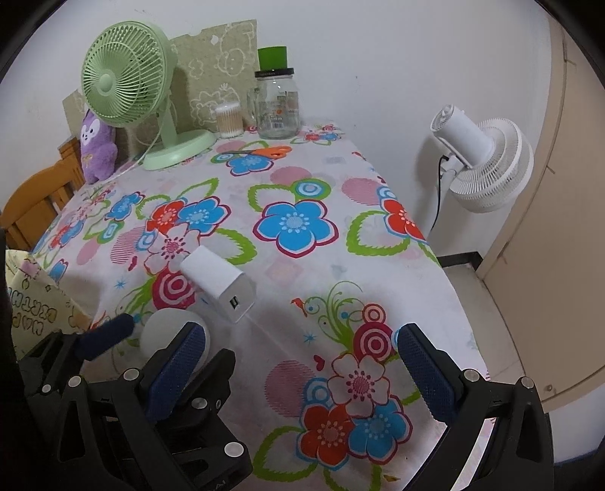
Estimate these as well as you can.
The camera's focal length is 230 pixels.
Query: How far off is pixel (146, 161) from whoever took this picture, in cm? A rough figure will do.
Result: 38 centimetres
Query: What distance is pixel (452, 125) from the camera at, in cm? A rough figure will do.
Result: 37 centimetres
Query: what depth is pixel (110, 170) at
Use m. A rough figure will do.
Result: 0.40 metres
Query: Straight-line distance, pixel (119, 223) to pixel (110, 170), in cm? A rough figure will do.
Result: 31 centimetres
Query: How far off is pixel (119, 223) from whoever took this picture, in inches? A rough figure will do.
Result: 10 inches
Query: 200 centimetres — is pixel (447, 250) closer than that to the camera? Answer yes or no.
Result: yes
